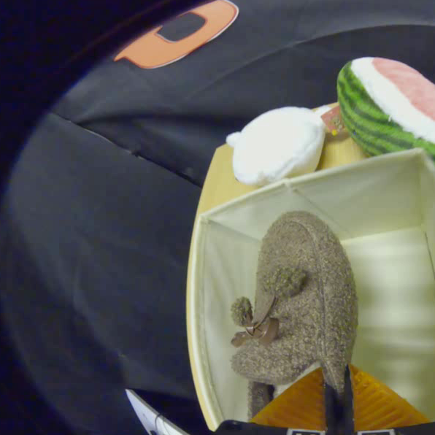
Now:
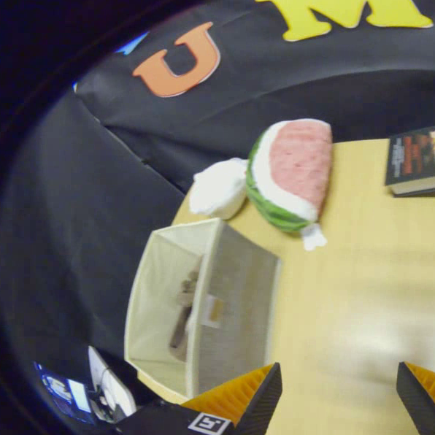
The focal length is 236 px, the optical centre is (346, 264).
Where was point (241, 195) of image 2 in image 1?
[322, 147]
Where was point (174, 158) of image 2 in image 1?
[173, 141]
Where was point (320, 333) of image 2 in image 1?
out of view
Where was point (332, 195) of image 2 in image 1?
out of view
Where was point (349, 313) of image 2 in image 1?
out of view
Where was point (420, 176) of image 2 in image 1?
out of view
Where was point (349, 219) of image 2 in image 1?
out of view
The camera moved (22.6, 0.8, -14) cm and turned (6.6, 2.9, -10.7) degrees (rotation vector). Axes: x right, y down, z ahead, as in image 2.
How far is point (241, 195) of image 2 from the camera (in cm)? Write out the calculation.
Match in image 1: (322, 147)
Lens distortion: too large to triangulate
Depth by eye ≈ 48.1 cm
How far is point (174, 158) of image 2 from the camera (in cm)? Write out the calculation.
Match in image 1: (173, 141)
Lens distortion: too large to triangulate
Depth by eye ≈ 67.4 cm
